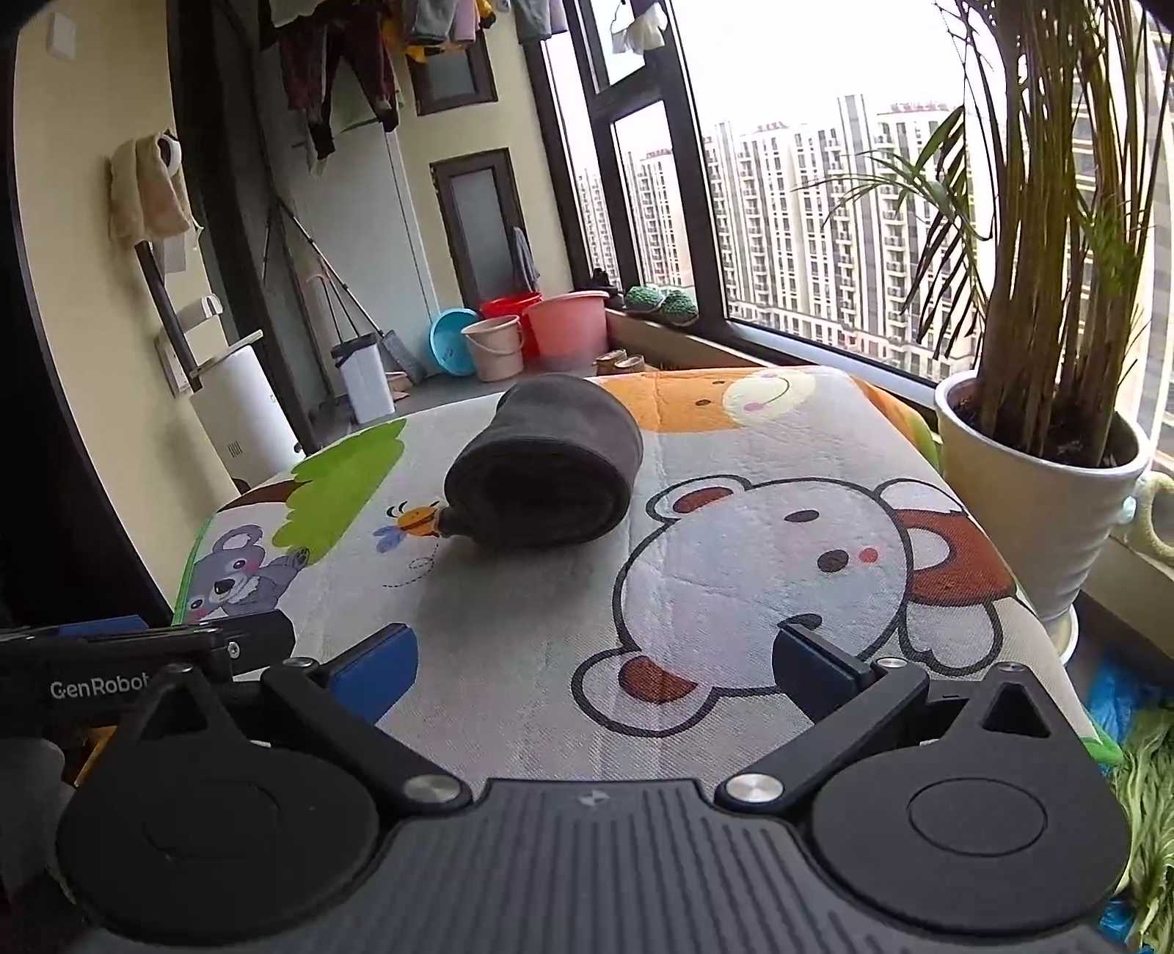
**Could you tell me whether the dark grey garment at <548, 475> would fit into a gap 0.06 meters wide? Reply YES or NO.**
NO

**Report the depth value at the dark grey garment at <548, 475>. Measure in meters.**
0.318 meters

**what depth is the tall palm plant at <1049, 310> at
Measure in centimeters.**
44.1 centimeters

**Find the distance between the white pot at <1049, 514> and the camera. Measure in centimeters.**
46.3 centimeters

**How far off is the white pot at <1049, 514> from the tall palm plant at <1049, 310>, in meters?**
0.237 meters

